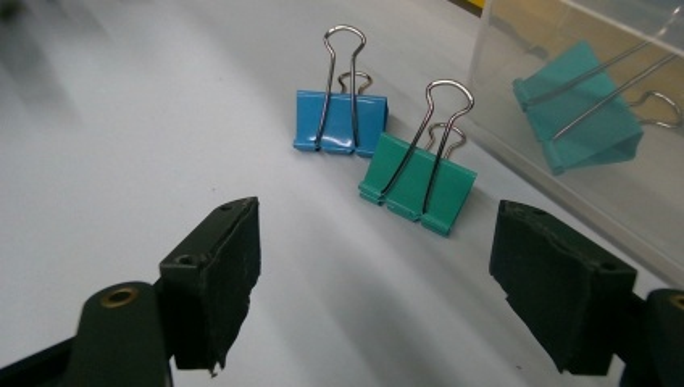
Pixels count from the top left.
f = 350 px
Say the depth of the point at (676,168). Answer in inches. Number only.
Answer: 5.8
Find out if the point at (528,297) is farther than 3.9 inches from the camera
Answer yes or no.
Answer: no
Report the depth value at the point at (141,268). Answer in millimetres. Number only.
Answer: 153
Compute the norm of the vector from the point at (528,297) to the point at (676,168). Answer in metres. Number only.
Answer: 0.123
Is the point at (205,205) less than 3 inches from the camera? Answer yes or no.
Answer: no
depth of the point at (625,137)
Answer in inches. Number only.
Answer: 4.3
